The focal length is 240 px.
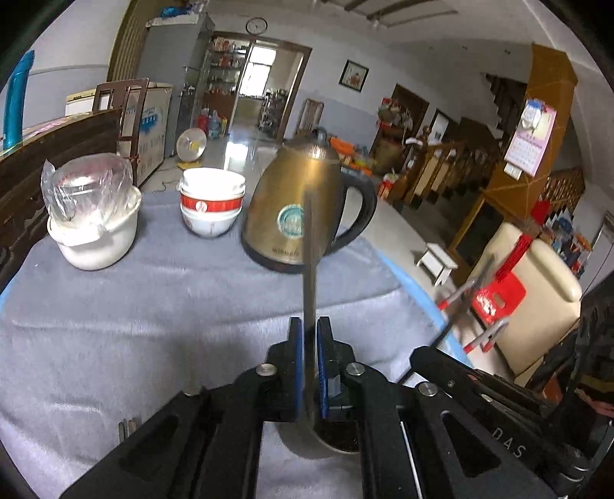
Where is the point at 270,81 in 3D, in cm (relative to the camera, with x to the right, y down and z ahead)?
(-66.0, -336.3, 338.4)

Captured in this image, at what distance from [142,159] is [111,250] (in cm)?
175.5

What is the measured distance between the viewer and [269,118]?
393.8 centimetres

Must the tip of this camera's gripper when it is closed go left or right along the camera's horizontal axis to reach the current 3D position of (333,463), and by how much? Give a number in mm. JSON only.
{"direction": "right", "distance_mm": 29}

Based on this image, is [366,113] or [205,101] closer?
[205,101]

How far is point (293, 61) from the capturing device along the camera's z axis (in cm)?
311.8

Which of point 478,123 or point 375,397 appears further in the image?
point 478,123

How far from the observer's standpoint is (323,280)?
1.356ft

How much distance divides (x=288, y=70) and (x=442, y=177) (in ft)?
10.683

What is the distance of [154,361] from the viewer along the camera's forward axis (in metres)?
0.211

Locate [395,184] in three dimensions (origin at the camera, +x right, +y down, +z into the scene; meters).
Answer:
(1.224, -1.076, 2.940)

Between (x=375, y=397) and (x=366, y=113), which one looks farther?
(x=366, y=113)

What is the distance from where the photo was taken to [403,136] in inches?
167.91

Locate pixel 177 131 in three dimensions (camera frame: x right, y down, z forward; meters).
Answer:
(-1.441, -1.467, 2.039)

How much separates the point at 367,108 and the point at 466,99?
2.574 meters

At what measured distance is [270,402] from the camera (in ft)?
0.219

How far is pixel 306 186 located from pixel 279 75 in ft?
14.771

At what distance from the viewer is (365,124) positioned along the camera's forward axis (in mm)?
4009

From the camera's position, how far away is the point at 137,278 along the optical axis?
286 mm

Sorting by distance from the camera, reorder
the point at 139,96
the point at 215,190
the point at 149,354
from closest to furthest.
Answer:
the point at 149,354 → the point at 215,190 → the point at 139,96

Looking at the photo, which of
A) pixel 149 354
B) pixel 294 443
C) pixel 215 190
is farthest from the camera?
pixel 215 190

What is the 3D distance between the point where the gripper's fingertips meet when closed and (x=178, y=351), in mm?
193

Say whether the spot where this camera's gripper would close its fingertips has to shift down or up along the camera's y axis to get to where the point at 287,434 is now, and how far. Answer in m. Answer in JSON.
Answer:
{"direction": "down", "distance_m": 0.143}

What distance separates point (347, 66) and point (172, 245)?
466.1cm

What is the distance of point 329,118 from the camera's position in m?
3.814

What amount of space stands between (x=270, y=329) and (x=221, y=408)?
243mm

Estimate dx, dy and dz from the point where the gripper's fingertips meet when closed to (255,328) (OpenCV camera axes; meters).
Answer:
(-0.067, 0.050, 0.163)
